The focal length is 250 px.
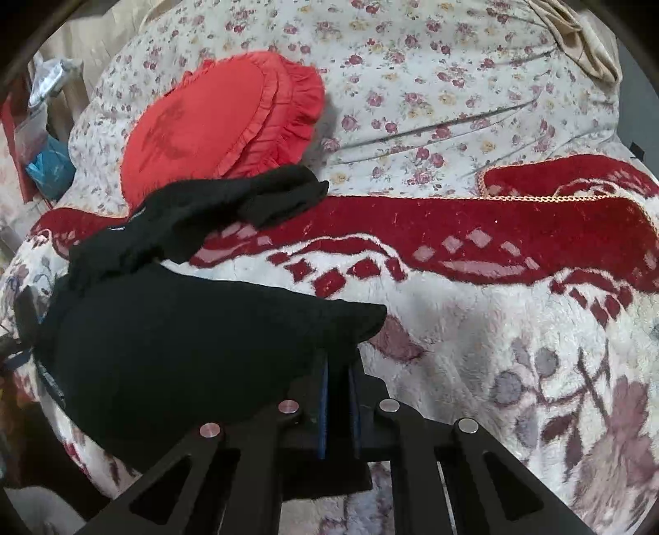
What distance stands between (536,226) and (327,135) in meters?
0.328

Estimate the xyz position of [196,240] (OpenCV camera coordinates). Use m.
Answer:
(-0.150, -0.057, 0.248)

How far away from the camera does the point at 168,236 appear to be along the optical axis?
22.2 cm

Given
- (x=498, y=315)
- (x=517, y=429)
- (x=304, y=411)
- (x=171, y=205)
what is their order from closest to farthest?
(x=304, y=411), (x=517, y=429), (x=498, y=315), (x=171, y=205)

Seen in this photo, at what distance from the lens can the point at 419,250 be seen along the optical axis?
0.213 m

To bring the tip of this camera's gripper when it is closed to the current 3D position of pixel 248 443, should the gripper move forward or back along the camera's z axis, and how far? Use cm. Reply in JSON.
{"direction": "back", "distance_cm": 6.9}

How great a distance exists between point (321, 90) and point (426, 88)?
0.179m

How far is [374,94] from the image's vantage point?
316mm

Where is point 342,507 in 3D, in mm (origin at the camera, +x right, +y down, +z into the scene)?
(7, 127, 109)

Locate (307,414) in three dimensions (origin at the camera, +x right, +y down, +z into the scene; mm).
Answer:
(-8, 40, 75)

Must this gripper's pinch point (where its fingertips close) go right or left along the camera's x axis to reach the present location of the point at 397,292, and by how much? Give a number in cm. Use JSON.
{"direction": "right", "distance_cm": 4.9}

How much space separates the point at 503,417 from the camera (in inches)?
4.29

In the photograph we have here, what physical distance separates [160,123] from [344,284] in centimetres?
40.4

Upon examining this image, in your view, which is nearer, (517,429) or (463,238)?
(517,429)

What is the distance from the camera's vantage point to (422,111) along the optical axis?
1.022ft

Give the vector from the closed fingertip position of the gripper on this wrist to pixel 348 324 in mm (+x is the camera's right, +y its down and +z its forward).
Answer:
(8, -18, 8)

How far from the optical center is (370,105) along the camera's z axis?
1.061 ft

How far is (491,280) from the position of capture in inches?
6.69

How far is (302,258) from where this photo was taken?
0.734 feet

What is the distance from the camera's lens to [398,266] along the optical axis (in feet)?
0.672

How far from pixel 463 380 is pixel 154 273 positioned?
0.282 m

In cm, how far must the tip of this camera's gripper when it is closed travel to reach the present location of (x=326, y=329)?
1.8

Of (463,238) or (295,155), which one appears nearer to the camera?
(463,238)

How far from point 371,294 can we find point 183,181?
0.933 ft

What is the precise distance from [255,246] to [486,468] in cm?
24.4

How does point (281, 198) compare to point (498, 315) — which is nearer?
point (498, 315)

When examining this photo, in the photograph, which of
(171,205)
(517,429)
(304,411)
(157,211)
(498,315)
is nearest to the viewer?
(304,411)
